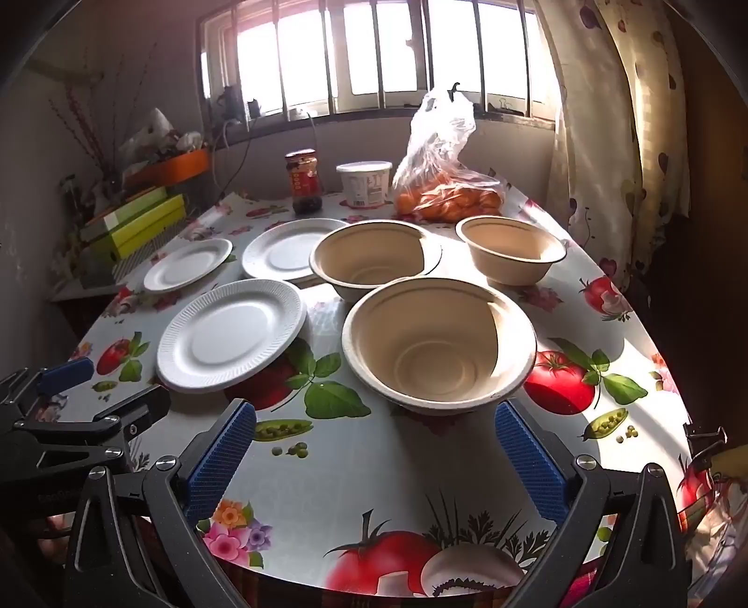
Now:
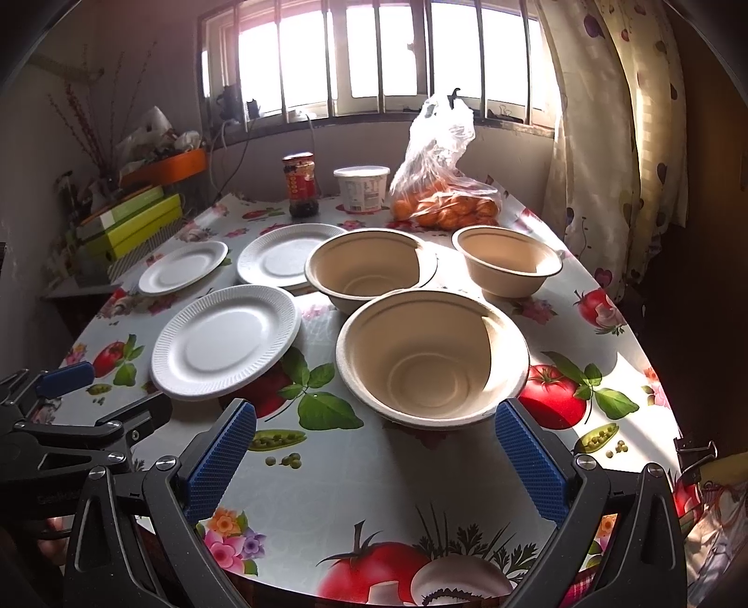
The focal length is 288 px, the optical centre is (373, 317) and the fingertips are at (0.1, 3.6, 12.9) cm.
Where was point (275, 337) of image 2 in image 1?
[281, 329]
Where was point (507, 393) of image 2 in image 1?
[514, 377]
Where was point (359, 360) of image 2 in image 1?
[365, 348]
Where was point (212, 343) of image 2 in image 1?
[218, 336]
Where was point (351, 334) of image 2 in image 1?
[357, 322]
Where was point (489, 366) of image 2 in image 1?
[496, 352]
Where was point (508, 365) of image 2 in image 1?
[515, 350]
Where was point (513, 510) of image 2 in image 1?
[524, 496]
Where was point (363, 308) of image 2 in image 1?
[368, 296]
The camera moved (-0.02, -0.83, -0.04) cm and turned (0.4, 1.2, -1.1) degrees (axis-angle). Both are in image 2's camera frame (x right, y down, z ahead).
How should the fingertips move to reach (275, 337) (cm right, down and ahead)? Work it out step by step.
In image 1: (281, 329)
Lens distortion: small
Corrected for the turn = (281, 329) rotated by (-0.4, -1.2, 1.1) degrees = (274, 329)
Shift in y = 329 − 337 = -8 px, too small to triangulate
Depth ≈ 26.4 cm
Right of the camera ≈ -9.4 cm
Down from the camera ≈ 1.9 cm
Offset = (right, down, depth) − fingertips = (-9.4, 1.9, 26.4) − (0.1, 3.6, 12.9) = (-9.5, -1.7, 13.5) cm
Would the fingertips close on that exact spot? no
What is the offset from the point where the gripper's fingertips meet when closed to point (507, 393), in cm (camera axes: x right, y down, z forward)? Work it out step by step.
In image 1: (514, 377)
Lens distortion: too large to triangulate
Depth ≈ 15.4 cm
Right of the camera ≈ 8.0 cm
Down from the camera ≈ 4.5 cm
Offset = (right, down, depth) − fingertips = (8.0, 4.5, 15.4) − (0.1, 3.6, 12.9) = (7.9, 0.9, 2.5) cm
Would the fingertips close on that exact spot? no
